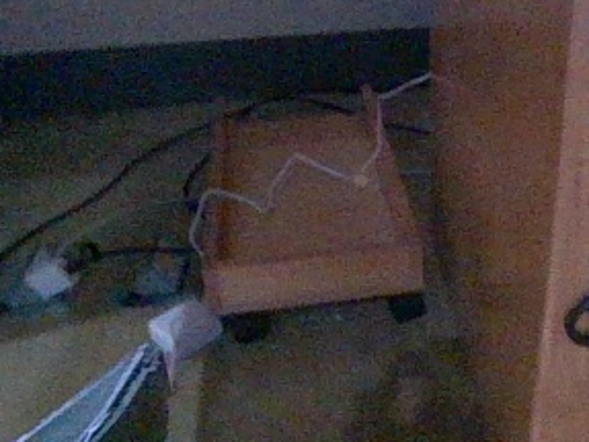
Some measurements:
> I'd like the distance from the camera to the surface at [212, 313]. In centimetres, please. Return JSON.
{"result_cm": 115.3}
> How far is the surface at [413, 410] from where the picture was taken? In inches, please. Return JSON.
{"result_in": 38.6}
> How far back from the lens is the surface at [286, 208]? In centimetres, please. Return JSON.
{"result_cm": 123.4}
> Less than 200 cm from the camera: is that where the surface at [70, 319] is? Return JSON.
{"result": true}
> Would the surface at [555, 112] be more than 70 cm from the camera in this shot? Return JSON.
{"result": false}
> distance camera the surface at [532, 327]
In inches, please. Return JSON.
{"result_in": 22.6}
